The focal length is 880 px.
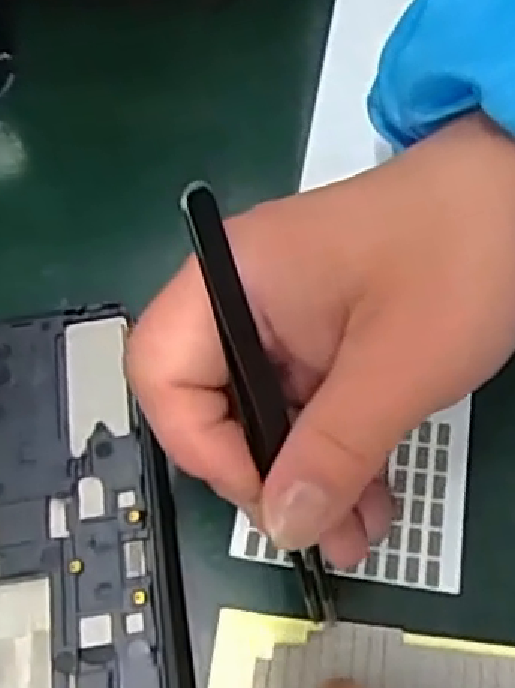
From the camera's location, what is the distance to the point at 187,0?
352 millimetres

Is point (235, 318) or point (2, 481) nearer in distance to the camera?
point (235, 318)

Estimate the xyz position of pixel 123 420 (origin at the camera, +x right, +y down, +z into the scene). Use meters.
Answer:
(-0.036, 0.020, 0.237)

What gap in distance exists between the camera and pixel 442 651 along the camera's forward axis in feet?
0.761

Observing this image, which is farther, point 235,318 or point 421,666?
point 421,666

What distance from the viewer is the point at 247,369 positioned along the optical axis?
0.686 feet

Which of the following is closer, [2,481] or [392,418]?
[392,418]

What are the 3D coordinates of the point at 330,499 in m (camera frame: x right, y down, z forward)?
(0.017, 0.036, 0.205)

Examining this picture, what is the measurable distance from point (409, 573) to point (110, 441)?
0.089 meters

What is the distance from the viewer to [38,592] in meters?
0.219

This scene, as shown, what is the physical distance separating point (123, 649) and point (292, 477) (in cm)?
5.7

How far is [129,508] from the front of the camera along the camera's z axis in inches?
8.89

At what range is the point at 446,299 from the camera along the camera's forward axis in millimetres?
207

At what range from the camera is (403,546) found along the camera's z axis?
245mm

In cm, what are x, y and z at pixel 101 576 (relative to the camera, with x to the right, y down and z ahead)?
(-3.8, 5.7, 21.9)

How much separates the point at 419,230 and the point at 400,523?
89 millimetres

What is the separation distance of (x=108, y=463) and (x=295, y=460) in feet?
0.180

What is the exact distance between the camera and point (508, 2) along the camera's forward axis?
22.4cm

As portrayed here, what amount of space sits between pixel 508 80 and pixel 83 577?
0.160 meters

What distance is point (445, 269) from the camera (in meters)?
0.206

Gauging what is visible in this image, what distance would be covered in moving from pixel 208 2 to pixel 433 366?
21.5cm
